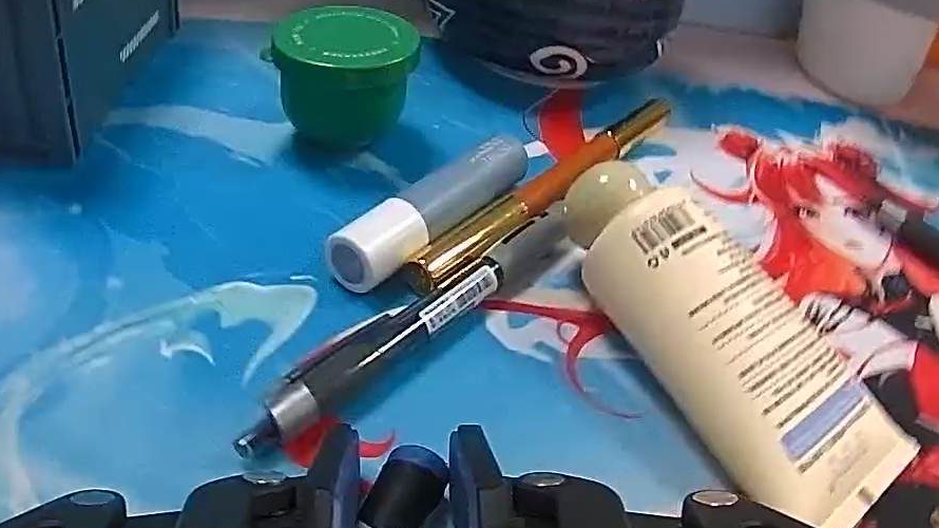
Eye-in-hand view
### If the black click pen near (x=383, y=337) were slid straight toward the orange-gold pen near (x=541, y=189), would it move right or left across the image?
right

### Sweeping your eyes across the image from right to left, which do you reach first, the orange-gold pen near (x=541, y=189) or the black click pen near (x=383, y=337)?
the orange-gold pen

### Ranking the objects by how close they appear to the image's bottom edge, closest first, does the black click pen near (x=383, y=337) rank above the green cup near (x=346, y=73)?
yes

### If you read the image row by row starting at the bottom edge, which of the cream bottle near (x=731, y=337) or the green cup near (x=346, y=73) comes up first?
the cream bottle

